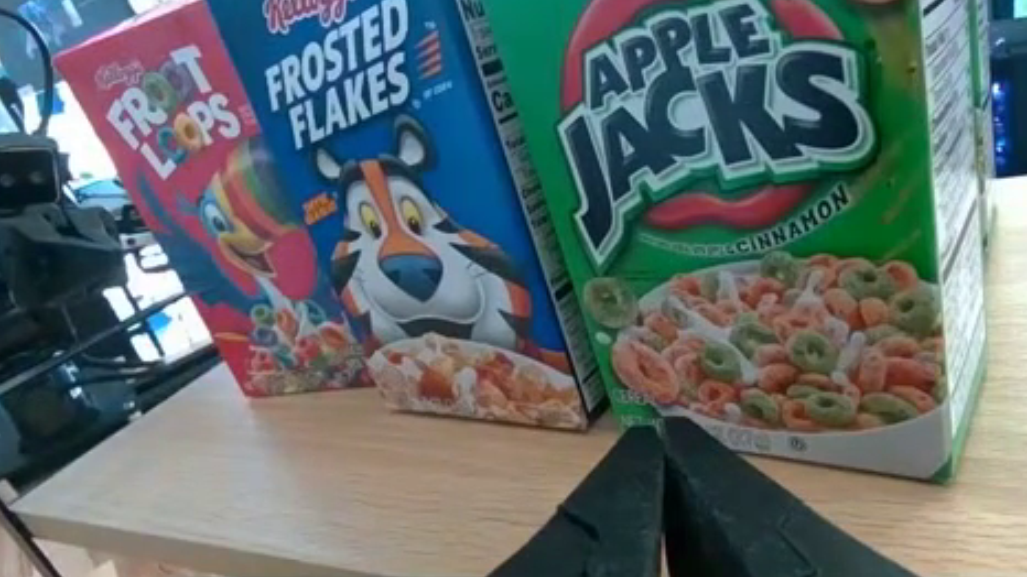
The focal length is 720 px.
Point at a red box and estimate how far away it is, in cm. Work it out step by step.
Location: (153, 80)
Edge pixels: (125, 22), (303, 391)
Size in pixels = √((303 - 125)² + (391 - 22)²) = 410 px
Physical size ≈ 12.0 cm
Depth = focal length · physical size / size in pixels = 720 · 12.0 / 410 = 21.1 cm
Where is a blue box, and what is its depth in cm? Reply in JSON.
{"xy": [344, 1], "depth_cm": 14.6}
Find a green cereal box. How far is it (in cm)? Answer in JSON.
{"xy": [737, 56], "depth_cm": 10.9}
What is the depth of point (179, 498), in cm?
20.5
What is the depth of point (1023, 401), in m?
0.147
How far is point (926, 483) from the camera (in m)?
0.133
